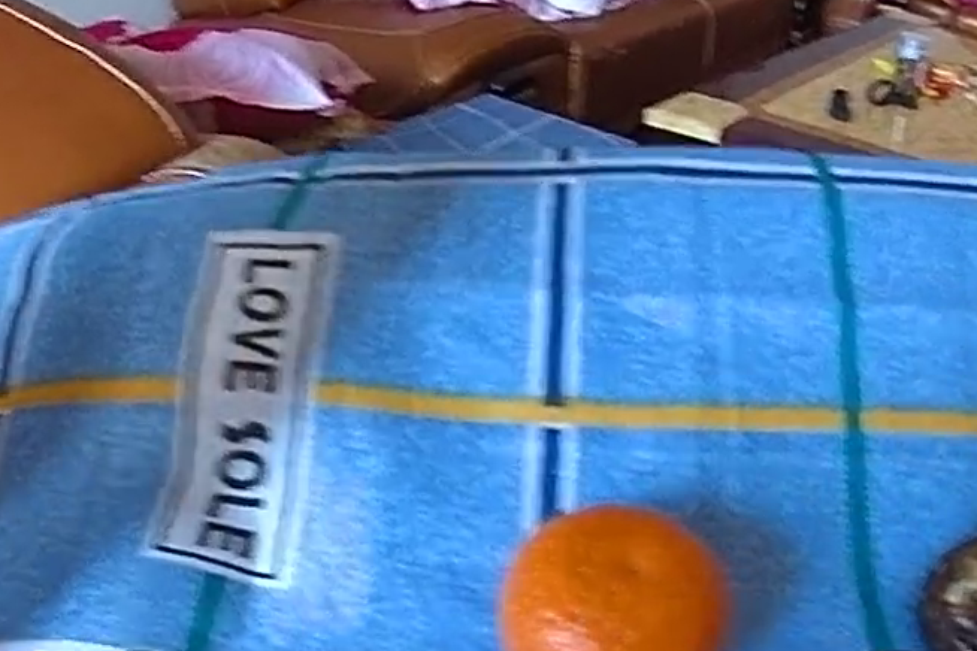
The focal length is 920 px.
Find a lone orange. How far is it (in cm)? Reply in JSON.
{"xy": [613, 614], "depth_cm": 17.0}
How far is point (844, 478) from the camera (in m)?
0.223
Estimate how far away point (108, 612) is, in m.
0.193
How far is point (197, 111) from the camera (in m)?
1.157
